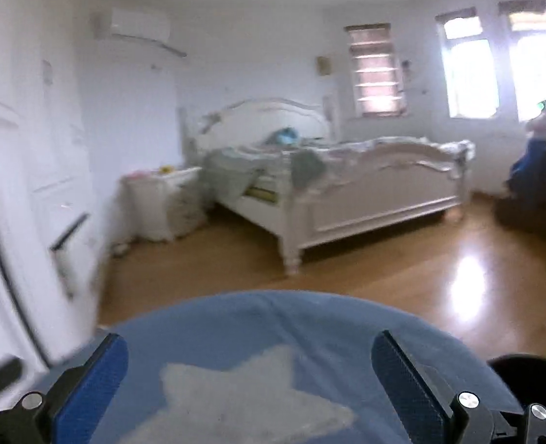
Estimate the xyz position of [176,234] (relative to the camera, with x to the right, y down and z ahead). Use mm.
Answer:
(-830, 97, 2515)

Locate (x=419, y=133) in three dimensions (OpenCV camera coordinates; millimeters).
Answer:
(1906, -1187, 3489)

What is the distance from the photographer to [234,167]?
2.461 m

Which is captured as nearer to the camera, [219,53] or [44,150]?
[44,150]

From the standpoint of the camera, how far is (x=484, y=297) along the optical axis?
4.054 ft

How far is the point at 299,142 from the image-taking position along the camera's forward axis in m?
3.321

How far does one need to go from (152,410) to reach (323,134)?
385.1 centimetres

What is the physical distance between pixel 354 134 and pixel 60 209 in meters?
3.691

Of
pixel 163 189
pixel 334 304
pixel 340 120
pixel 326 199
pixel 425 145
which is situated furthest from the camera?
pixel 340 120

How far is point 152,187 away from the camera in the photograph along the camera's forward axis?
237.2 centimetres

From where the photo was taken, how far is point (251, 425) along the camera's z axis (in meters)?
0.229

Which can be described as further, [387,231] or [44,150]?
[387,231]

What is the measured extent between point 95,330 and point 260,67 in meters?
3.305

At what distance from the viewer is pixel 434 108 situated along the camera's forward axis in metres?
3.229

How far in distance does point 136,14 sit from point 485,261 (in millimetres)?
3569

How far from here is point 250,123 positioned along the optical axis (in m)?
3.365

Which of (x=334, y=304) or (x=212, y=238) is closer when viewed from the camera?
(x=334, y=304)

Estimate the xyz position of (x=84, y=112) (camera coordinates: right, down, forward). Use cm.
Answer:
(-149.8, -94.4, 200.1)

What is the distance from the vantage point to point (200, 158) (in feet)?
10.543

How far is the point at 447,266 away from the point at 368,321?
1566 mm

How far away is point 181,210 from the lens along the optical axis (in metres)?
2.562

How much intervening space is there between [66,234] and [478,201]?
3.663 meters

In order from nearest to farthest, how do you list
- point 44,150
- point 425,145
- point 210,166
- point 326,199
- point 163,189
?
point 44,150 < point 326,199 < point 425,145 < point 163,189 < point 210,166
